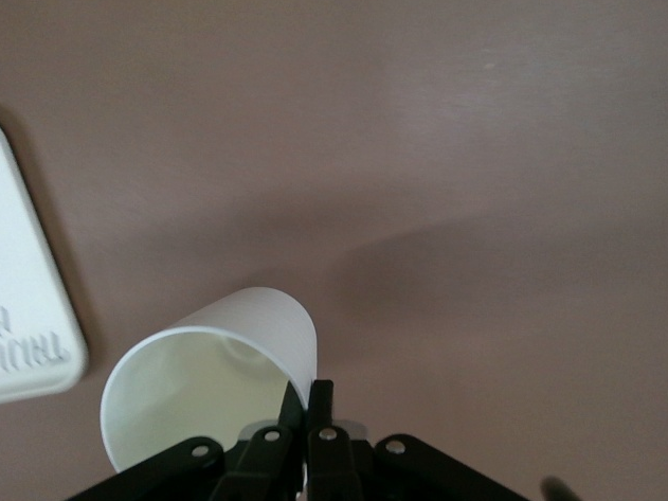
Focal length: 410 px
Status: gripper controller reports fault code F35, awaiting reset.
is the spot at x=76, y=249 behind the spot at x=449, y=175 depth-wise
Answer: yes
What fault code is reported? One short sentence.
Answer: The reported fault code is F35.
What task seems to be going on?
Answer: Gripping a cup by its rim
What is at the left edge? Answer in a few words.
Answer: A white object with raised lettering
Now determine: the spot at x=169, y=412 or the spot at x=214, y=222, which is farther from the camera?
Answer: the spot at x=214, y=222
Compared with the spot at x=403, y=291, is the small cream-white handleless tumbler located at x=209, y=379 closer to the camera?
Answer: yes
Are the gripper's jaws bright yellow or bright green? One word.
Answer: Black
